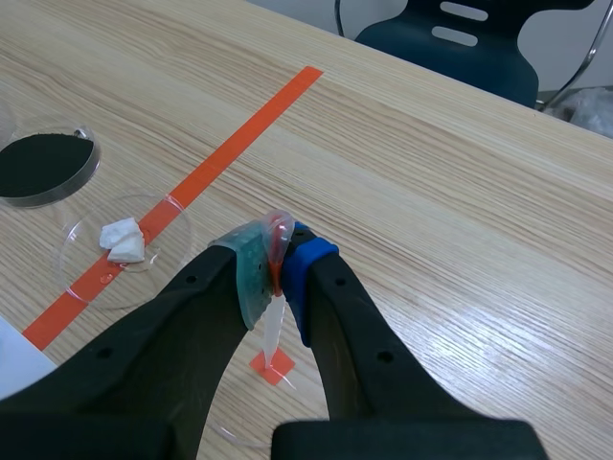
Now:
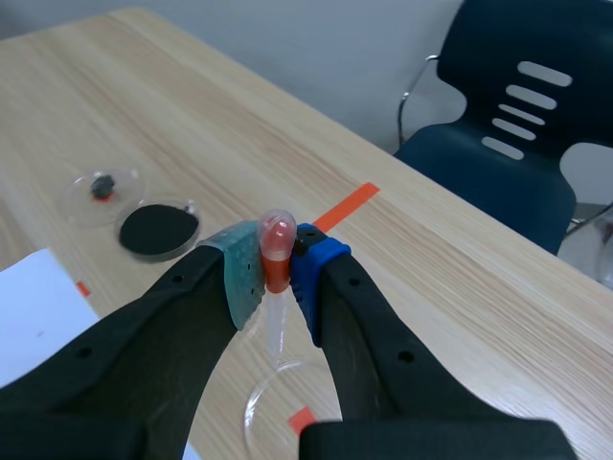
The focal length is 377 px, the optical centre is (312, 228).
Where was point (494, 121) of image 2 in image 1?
[442, 5]
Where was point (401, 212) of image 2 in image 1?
[354, 92]
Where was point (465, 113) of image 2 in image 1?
[409, 3]
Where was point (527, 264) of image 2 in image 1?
[512, 127]
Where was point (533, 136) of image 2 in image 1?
[485, 16]
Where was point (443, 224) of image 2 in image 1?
[407, 98]
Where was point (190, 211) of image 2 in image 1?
[82, 135]
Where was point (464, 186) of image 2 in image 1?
hidden
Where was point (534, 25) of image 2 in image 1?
out of view
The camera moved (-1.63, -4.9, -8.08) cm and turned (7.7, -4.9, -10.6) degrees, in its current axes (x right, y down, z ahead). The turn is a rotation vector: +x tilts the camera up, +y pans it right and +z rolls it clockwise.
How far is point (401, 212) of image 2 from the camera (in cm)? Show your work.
Match in image 1: (354, 92)
Lens distortion: small
Without the rotation = (354, 92) rotated by (-7.7, 4.9, 10.6) degrees = (404, 158)
Disparity in y = 158 - 212 = -54 px
Pixels from centre = 158 - 228 = -70 px
Depth = (focal length × move down - pixels from centre × move ahead) / disparity = (377 × (-4.9) - (-70) × (-8.08)) / (-54) = (-1847.3 - 565.6) / (-54) = -2412.9 / (-54) = 44.7 cm
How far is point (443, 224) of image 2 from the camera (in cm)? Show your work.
Match in image 1: (407, 98)
Lens distortion: small
Without the rotation = (407, 98) rotated by (-7.7, 4.9, 10.6) degrees = (456, 172)
Disparity in y = 172 - 224 = -52 px
Pixels from centre = 172 - 228 = -56 px
Depth = (focal length × move down - pixels from centre × move ahead) / disparity = (377 × (-4.9) - (-56) × (-8.08)) / (-52) = (-1847.3 - 452.48) / (-52) = -2299.78 / (-52) = 44.2 cm
